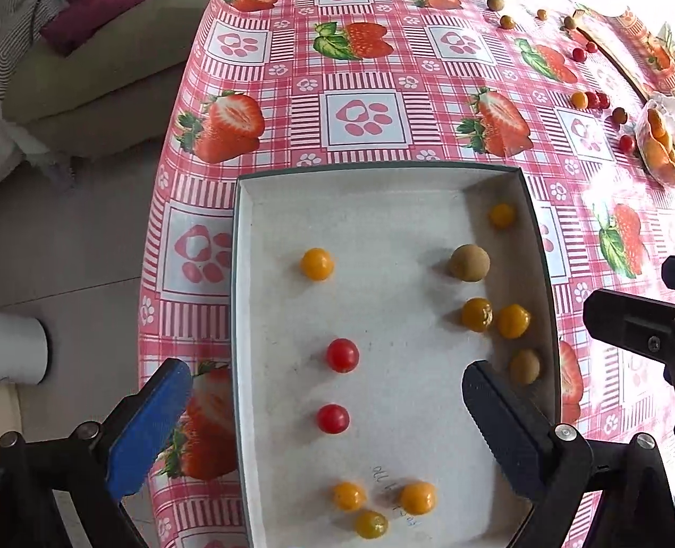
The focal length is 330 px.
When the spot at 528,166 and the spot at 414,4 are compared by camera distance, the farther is the spot at 414,4.
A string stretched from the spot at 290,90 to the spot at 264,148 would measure 7.2 cm.
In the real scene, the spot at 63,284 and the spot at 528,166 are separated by 124.2 cm, point to point.
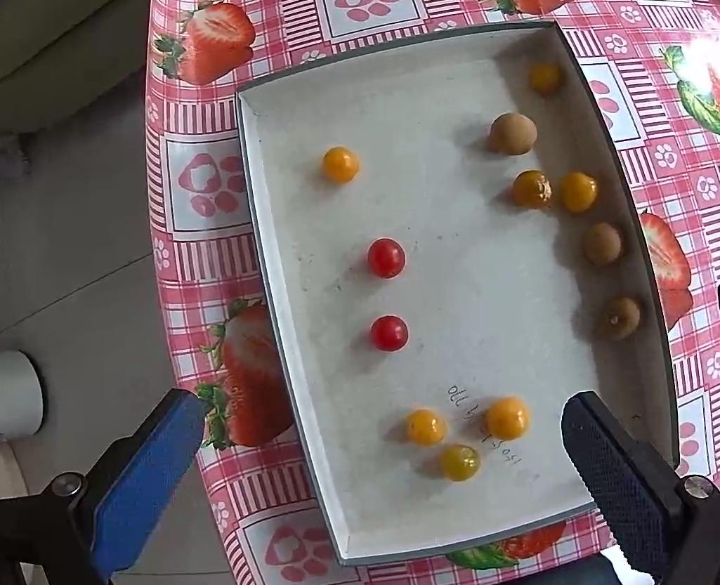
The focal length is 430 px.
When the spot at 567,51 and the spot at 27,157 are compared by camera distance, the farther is the spot at 27,157.
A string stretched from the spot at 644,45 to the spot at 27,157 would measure 142.8 cm.
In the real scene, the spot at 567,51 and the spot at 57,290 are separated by 116.6 cm, point to point.
